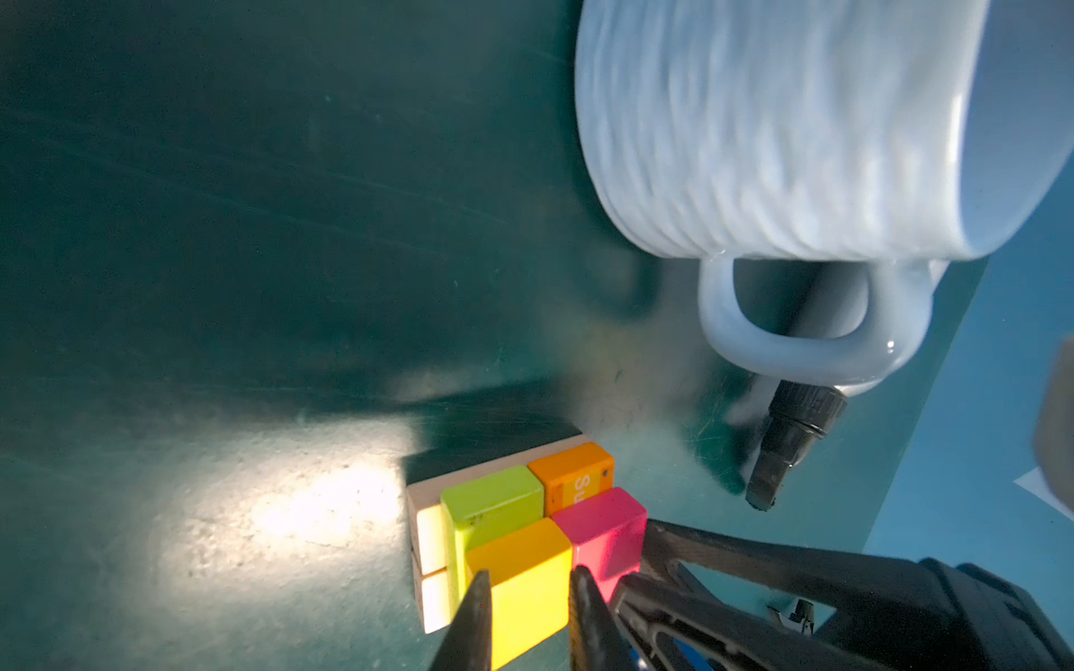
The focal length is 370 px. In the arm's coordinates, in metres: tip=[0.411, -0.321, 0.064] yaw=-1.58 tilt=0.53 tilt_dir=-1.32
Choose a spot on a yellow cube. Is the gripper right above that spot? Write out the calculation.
Yellow cube: at (527, 557)
Spot straight below the gripper: (486, 527)
Gap right in the picture ≈ 0.009 m
Gap up in the picture ≈ -0.007 m
Picture right, in the arm's axes = (cos(yaw), sin(yaw)) = (cos(-1.58), sin(-1.58)) = (-0.009, -1.000)
Picture up, in the arm's axes = (-sin(yaw), cos(yaw)) = (1.000, -0.009)
Move = gap right × picture right + gap up × picture up = 0.009 × (-0.009, -1.000) + (-0.007) × (1.000, -0.009) = (-0.007, -0.009) m
New position = tip + move = (0.411, -0.321) + (-0.007, -0.009) = (0.404, -0.330) m
Length of the move = √((-0.007)² + (-0.009)²) = 0.011 m
Lined up (within 0.02 m)? 0.011 < 0.02, so yes
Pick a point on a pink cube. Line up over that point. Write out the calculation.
Pink cube: at (602, 525)
Spot straight below the gripper: (486, 527)
Gap right in the picture ≈ 0.036 m
Gap up in the picture ≈ -0.007 m
Picture right, in the arm's axes = (cos(yaw), sin(yaw)) = (cos(-1.58), sin(-1.58)) = (-0.009, -1.000)
Picture up, in the arm's axes = (-sin(yaw), cos(yaw)) = (1.000, -0.009)
Move = gap right × picture right + gap up × picture up = 0.036 × (-0.009, -1.000) + (-0.007) × (1.000, -0.009) = (-0.007, -0.036) m
New position = tip + move = (0.411, -0.321) + (-0.007, -0.036) = (0.404, -0.357) m
Length of the move = √((-0.007)² + (-0.036)²) = 0.037 m
Already lined up (within 0.02 m)? 0.037 ≥ 0.02, so no
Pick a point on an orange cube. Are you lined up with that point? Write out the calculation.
Orange cube: at (576, 473)
Spot straight below the gripper: (486, 527)
Gap right in the picture ≈ 0.034 m
Gap up in the picture ≈ 0.005 m
Picture right, in the arm's axes = (cos(yaw), sin(yaw)) = (cos(-1.58), sin(-1.58)) = (-0.009, -1.000)
Picture up, in the arm's axes = (-sin(yaw), cos(yaw)) = (1.000, -0.009)
Move = gap right × picture right + gap up × picture up = 0.034 × (-0.009, -1.000) + 0.005 × (1.000, -0.009) = (0.005, -0.034) m
New position = tip + move = (0.411, -0.321) + (0.005, -0.034) = (0.416, -0.355) m
Length of the move = √(0.005² + (-0.034)²) = 0.034 m
Lined up (within 0.02 m)? 0.034 ≥ 0.02, so no
